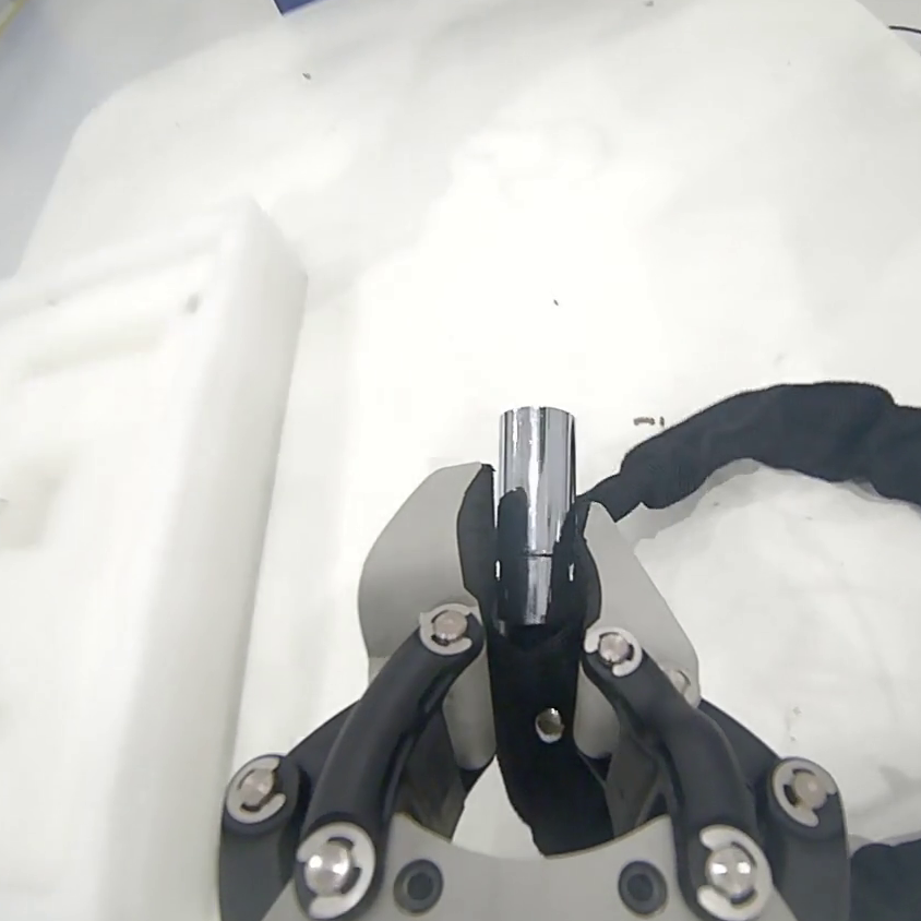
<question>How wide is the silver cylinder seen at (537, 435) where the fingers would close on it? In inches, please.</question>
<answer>0.6 inches wide.</answer>
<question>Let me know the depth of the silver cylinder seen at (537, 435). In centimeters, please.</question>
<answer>Roughly 12.7 centimeters from the viewpoint.</answer>
